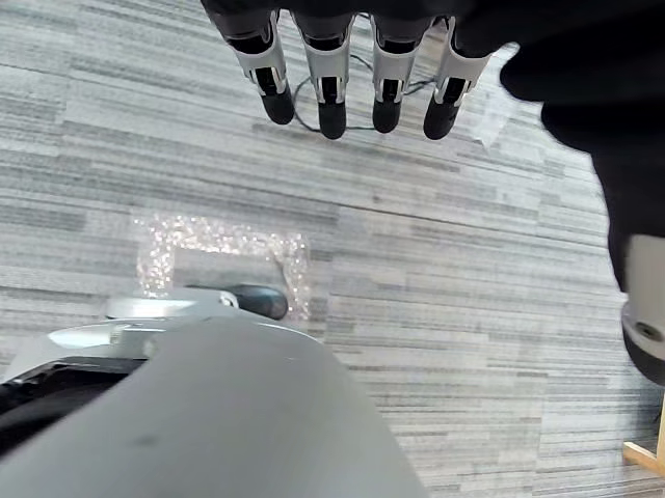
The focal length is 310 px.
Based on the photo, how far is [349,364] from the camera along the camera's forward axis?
603 millimetres

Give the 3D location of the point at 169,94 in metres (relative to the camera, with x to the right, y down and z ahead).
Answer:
(-0.295, -0.279, 0.540)

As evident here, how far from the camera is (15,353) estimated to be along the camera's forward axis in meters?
0.477

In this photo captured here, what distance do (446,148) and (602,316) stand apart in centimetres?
57.0

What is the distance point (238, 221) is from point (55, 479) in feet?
1.673

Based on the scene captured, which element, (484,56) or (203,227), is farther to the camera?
(203,227)

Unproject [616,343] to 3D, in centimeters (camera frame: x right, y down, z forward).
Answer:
(68.6, 21.8, 77.7)

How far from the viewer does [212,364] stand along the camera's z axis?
127mm

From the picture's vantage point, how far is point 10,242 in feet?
1.565

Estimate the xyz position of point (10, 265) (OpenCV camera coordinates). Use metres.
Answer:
(-0.507, 0.013, 0.475)

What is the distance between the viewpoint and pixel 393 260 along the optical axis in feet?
2.076

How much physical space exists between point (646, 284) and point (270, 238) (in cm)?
51.4

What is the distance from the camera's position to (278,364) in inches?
5.46

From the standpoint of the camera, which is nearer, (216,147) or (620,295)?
(216,147)

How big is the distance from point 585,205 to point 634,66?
884 mm

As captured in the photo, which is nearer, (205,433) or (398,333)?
(205,433)

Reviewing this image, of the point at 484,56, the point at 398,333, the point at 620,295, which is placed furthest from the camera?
the point at 620,295

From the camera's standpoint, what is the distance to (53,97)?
499 mm

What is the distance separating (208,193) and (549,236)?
2.441 feet

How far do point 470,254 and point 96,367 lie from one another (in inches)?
25.83

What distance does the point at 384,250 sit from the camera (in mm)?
629

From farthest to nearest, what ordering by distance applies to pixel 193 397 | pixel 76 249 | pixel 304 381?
pixel 76 249, pixel 304 381, pixel 193 397

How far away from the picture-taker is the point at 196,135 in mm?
547
